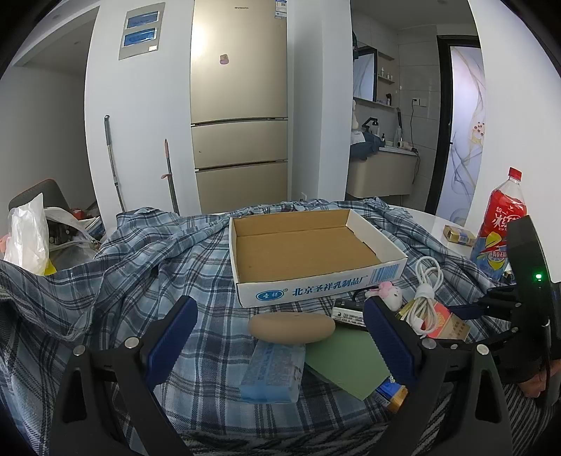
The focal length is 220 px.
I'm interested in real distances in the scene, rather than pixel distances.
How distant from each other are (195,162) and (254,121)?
0.376 meters

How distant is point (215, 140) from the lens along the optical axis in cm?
99.8

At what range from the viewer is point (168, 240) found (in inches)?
13.92

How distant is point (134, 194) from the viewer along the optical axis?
1382 mm

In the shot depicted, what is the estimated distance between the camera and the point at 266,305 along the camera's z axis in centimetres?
24.7

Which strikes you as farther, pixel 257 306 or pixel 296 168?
pixel 296 168

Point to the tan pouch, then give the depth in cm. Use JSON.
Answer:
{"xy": [291, 327], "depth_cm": 16.6}

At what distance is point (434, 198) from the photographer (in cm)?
167.9

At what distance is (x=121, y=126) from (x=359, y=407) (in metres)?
1.836

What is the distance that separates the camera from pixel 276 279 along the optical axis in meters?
0.296

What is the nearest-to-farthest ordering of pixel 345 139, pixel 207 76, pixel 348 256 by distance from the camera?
pixel 348 256
pixel 207 76
pixel 345 139

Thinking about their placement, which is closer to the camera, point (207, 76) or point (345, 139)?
point (207, 76)

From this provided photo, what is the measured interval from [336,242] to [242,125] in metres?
0.909

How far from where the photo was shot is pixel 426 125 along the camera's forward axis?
1512mm

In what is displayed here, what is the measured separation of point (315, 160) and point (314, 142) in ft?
0.411

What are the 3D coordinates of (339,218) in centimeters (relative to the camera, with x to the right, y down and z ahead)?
(12.0, -3.7, 42.5)

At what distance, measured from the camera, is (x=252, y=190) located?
1.201 metres

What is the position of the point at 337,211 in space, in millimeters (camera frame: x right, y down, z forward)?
(114, -51, 419)
